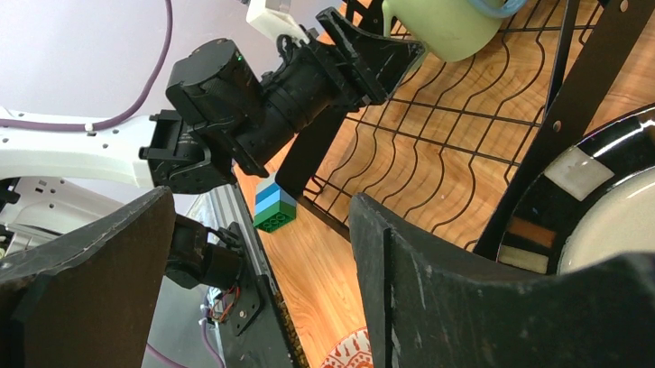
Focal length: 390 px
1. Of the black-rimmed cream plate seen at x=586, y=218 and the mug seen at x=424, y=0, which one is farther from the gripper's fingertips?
mug
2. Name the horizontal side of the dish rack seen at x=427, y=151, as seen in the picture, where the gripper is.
left
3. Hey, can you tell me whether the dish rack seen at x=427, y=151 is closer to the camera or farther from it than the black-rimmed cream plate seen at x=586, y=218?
farther
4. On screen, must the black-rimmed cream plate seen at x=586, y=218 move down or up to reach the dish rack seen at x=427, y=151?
up
